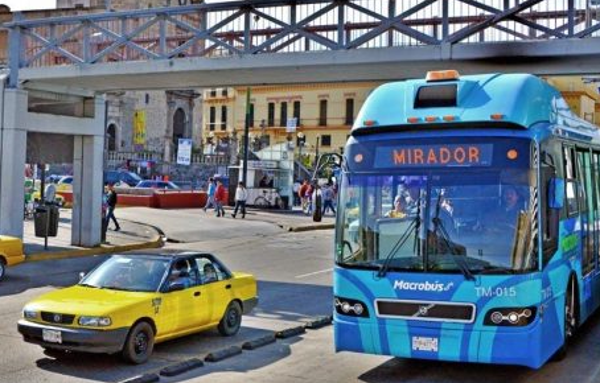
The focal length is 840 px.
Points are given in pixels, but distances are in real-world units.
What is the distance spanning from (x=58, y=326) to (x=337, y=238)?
3.54m

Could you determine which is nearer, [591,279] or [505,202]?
[505,202]

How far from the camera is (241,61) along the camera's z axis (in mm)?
18318

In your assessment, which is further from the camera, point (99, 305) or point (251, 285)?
point (251, 285)

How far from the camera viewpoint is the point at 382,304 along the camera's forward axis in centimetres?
926

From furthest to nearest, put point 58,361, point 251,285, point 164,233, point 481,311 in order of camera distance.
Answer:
point 164,233
point 251,285
point 58,361
point 481,311

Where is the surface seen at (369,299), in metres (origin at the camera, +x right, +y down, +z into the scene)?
(0.77, 1.20, 9.33)

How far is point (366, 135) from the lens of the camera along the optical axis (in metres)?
9.96

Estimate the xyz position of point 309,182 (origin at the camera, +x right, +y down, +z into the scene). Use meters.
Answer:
(0.59, -0.51, 49.81)

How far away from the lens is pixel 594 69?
16.4 meters

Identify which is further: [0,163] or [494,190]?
[0,163]

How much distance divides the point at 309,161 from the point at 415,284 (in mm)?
57891

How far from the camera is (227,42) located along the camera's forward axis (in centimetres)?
1865

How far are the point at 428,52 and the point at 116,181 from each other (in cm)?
4388

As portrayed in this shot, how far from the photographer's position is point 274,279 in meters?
19.4

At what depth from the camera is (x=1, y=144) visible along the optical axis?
22.2 meters

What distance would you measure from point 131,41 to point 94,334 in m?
11.4

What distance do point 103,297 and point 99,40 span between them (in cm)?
1370

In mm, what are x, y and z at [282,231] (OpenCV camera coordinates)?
(-721, 1633, 33957)

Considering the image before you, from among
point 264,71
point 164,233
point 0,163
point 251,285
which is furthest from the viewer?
point 164,233

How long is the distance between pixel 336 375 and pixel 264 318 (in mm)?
4220

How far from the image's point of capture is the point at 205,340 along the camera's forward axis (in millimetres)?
12323

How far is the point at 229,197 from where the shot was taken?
1838 inches
